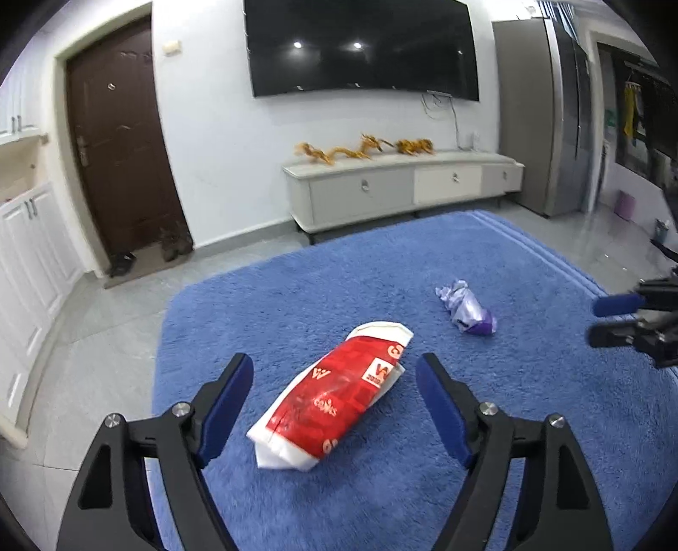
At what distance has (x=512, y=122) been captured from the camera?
1.52 metres

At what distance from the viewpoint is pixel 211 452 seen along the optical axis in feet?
0.19

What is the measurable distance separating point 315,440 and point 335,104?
1499 mm

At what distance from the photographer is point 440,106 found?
1417 mm

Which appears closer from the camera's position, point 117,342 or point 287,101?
point 117,342

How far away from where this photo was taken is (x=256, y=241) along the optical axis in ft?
4.79

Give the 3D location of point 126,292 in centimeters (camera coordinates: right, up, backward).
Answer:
(-129.8, -8.6, -120.7)

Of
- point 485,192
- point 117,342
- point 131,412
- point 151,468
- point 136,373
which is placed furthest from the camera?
point 485,192

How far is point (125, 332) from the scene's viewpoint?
3.072 ft

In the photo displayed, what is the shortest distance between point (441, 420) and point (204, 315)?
277mm

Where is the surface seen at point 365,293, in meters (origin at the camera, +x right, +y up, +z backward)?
(0.029, -0.019, -0.285)

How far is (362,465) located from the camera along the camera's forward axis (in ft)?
0.46

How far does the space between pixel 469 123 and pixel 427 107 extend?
44.2 cm

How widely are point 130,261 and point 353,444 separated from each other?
201.4cm

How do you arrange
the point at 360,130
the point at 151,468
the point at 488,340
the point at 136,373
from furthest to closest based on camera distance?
the point at 360,130 > the point at 136,373 > the point at 488,340 > the point at 151,468

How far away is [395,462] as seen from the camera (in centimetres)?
13.8

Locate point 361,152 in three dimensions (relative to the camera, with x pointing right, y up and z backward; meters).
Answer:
(0.124, 0.675, -1.314)

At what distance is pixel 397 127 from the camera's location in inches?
55.49

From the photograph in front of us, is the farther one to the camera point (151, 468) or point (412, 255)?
point (412, 255)

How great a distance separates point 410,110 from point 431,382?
1734 millimetres

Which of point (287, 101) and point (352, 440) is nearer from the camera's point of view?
point (352, 440)

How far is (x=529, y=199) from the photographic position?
167.4 cm

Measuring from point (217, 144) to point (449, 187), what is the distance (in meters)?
1.34
